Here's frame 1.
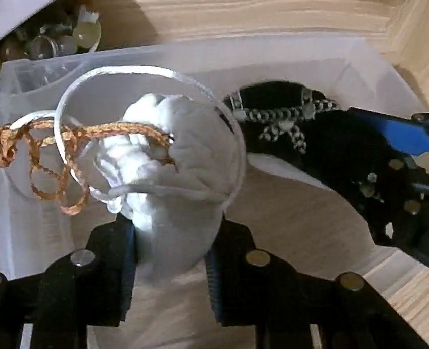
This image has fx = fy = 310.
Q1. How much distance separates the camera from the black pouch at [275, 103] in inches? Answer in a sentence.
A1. The depth is 6.2 inches.

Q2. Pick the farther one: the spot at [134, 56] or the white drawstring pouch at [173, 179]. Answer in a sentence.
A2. That's the spot at [134, 56].

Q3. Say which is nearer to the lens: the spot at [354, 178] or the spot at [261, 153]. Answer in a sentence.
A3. The spot at [354, 178] is closer.

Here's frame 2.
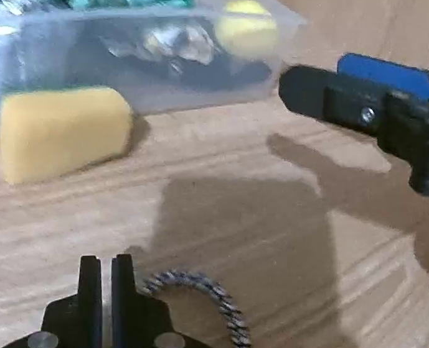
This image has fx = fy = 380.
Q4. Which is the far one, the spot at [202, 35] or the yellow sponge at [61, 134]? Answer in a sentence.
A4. The farther one is the spot at [202, 35].

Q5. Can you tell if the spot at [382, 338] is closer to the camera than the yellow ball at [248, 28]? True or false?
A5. True

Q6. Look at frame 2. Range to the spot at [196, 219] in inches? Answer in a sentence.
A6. I'd say 7.5 inches.

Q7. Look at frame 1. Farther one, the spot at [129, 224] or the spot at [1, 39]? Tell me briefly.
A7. the spot at [1, 39]

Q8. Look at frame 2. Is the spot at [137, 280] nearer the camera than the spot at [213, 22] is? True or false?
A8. True

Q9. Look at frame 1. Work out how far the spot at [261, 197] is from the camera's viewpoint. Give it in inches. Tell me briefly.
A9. Looks like 8.1 inches.

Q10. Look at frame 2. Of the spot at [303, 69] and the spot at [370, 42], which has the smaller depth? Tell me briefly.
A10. Should be the spot at [303, 69].

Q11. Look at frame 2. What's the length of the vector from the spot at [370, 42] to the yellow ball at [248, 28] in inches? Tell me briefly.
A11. Somewhere around 10.5 inches.

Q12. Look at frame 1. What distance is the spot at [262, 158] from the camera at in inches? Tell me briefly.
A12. About 6.3 inches from the camera.

